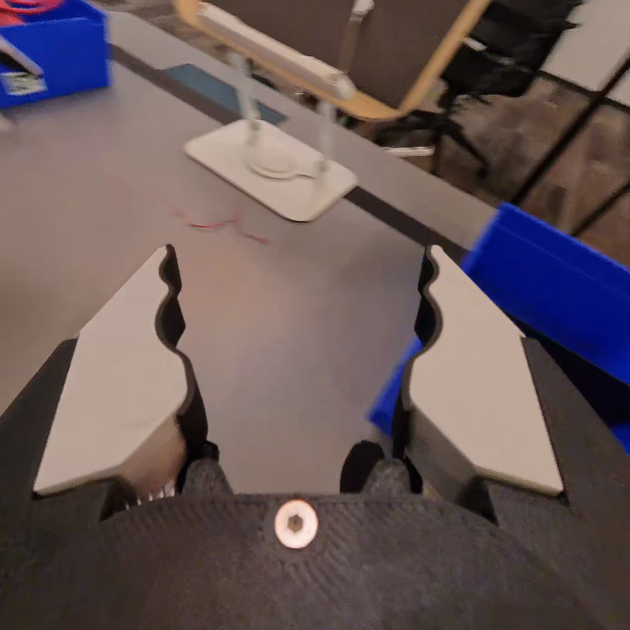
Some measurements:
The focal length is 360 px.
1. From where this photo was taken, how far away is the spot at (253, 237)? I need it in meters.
0.434
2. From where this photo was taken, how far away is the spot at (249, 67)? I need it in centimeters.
219.7
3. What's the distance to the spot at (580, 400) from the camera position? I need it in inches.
3.0
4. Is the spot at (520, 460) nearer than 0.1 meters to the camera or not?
yes
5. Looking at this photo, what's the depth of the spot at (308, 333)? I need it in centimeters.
37.6
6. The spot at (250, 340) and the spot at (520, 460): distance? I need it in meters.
0.308
